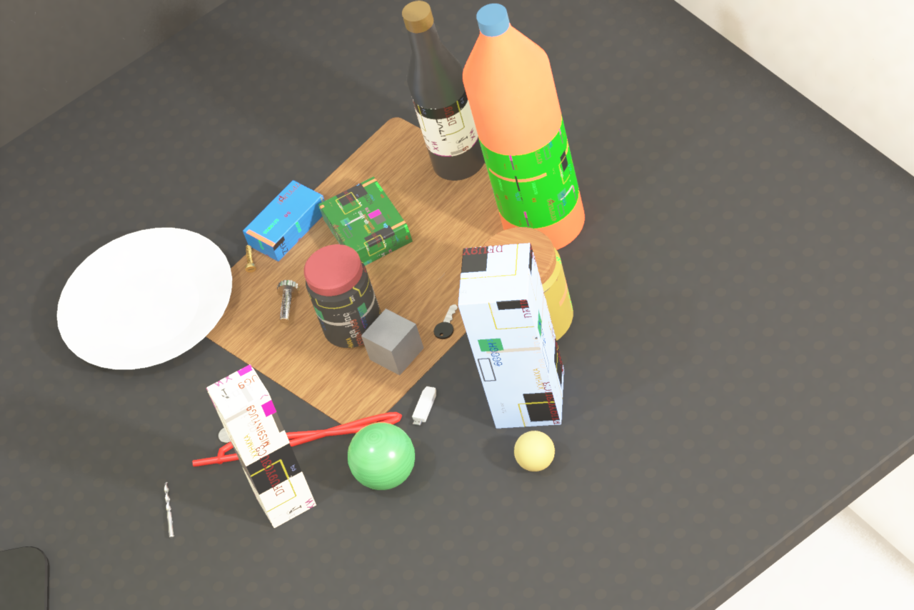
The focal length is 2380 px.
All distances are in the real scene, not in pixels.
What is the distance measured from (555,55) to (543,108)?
345 mm

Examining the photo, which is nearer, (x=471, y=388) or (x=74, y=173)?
(x=471, y=388)

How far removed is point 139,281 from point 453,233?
350mm

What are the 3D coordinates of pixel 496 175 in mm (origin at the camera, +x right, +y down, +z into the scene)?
(41, -133, 2450)

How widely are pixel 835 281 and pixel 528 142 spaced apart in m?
0.346

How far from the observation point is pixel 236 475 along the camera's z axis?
2.420 m

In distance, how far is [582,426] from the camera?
237.4 cm

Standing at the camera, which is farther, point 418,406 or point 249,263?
point 249,263

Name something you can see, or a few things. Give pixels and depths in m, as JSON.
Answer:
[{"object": "box", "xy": [365, 221], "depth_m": 2.564}, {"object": "ball", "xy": [380, 456], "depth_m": 2.324}]

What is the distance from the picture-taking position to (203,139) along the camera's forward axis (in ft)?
8.967

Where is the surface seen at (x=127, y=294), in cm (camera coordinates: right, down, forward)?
(-36.0, -1.1, 259.8)

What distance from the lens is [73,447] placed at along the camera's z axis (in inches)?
97.81

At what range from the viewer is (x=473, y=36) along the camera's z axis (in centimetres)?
275.4

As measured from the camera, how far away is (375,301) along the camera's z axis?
2.477 m

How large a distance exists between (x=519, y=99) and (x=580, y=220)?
22.4 cm

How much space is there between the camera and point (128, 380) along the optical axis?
2527 millimetres

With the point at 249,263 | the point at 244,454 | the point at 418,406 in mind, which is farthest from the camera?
the point at 249,263

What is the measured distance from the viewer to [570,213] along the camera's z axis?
250.1 centimetres
